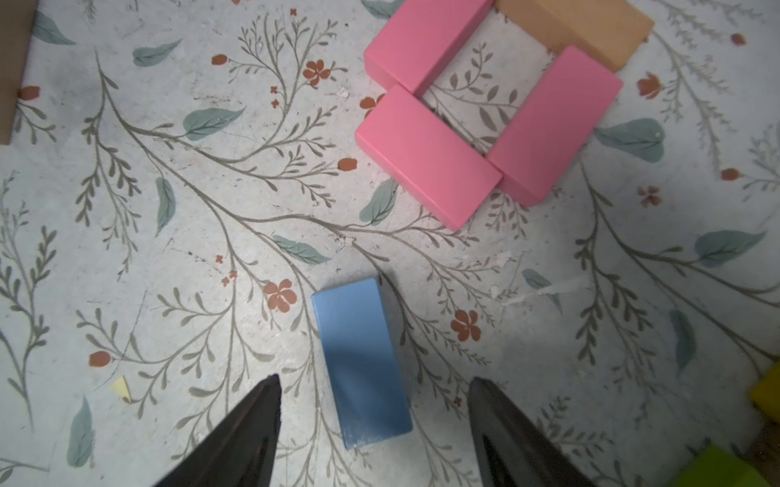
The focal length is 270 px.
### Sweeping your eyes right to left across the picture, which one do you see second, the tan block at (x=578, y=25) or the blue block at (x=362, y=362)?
the blue block

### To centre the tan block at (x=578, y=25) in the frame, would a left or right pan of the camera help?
right

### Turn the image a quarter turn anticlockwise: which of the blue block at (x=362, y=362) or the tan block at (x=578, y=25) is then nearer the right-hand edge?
the blue block

